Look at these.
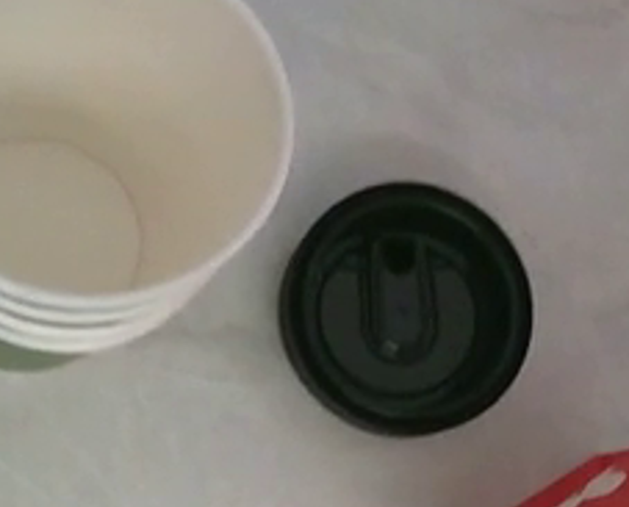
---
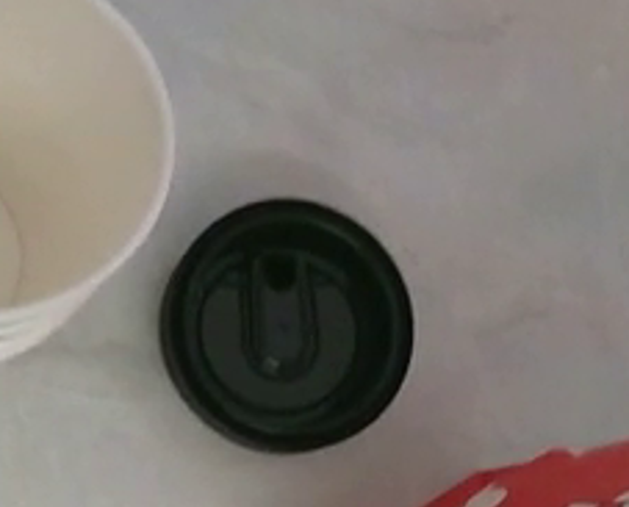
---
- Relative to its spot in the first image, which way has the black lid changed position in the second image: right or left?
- left
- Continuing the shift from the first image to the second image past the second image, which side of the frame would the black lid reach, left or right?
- left
